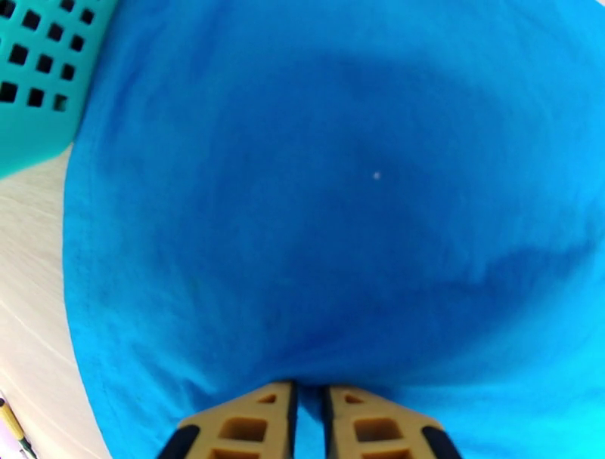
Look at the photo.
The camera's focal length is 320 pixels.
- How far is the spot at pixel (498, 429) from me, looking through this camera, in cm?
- Close to 8.1 centimetres.
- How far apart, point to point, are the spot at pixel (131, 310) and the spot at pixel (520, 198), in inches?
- They're about 5.0 inches apart.
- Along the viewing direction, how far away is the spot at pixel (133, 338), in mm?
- I'd say 96 millimetres.
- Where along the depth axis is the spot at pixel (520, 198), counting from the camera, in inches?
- Close to 2.8 inches.
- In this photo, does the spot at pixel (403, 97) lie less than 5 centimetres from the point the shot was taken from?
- no
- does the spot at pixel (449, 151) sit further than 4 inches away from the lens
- no
